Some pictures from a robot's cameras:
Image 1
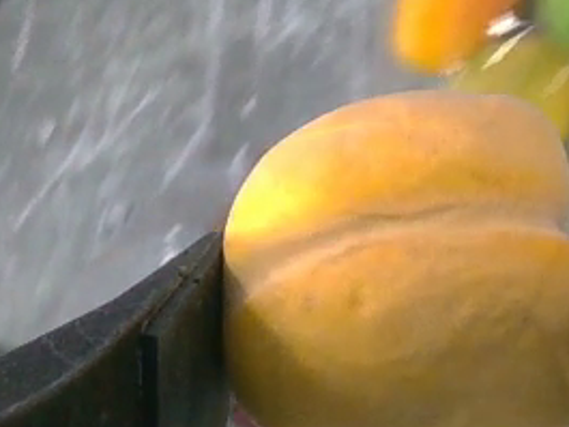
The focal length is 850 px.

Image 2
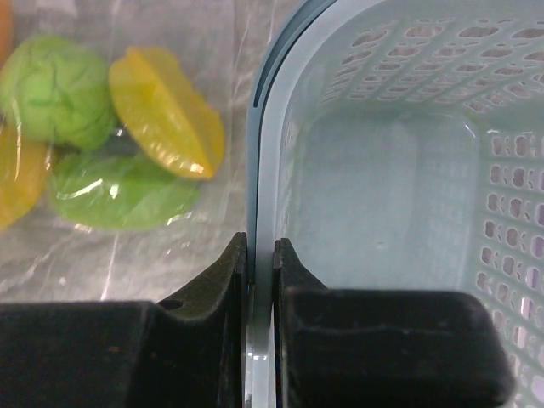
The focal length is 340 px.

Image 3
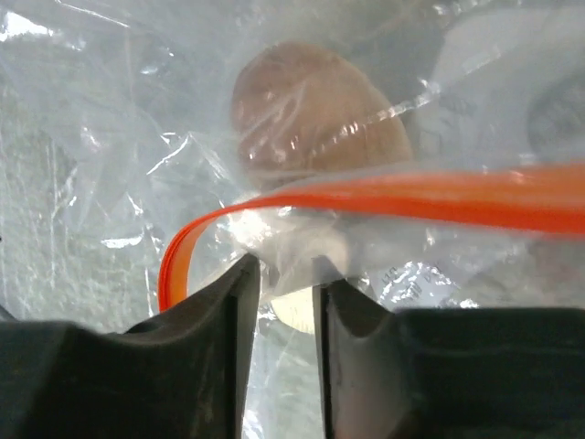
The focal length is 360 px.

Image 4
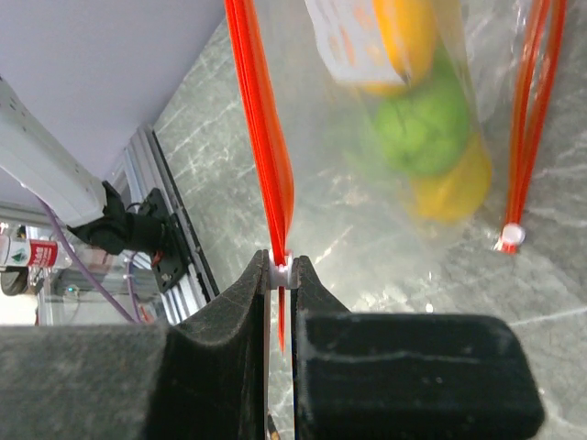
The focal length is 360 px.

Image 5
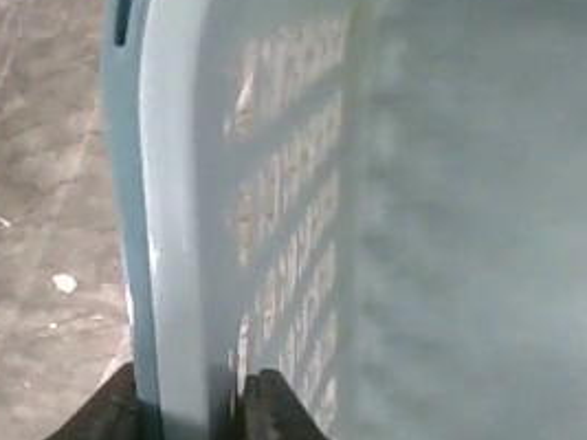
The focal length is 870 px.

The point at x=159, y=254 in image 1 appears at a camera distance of 21.6 inches.
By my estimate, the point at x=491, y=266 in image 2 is 11.0 inches from the camera.
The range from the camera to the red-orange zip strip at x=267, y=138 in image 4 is 5.3 inches.
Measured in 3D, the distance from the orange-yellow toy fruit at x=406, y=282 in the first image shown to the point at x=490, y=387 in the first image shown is 0.7 inches.
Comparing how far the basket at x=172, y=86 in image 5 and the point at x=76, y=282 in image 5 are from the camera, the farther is the point at x=76, y=282 in image 5.
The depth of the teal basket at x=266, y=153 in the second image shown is 4.4 inches.
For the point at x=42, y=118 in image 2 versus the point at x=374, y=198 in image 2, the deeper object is the point at x=374, y=198 in image 2.
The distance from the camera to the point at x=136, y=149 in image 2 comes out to 8.7 inches.
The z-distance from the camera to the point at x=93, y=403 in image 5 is 4.7 inches.
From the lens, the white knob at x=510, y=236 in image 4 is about 11.5 inches away.
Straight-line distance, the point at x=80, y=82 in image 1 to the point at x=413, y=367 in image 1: 21.1 inches.
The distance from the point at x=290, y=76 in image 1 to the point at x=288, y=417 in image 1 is 15.5 inches.
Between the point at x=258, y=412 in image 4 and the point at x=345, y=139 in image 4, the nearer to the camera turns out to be the point at x=258, y=412 in image 4.
